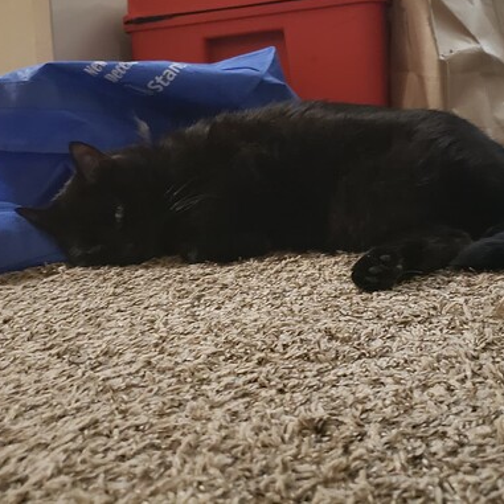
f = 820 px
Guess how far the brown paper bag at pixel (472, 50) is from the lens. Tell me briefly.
Roughly 1.57 metres.

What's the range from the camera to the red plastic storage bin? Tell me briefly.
Looks like 1.59 metres.

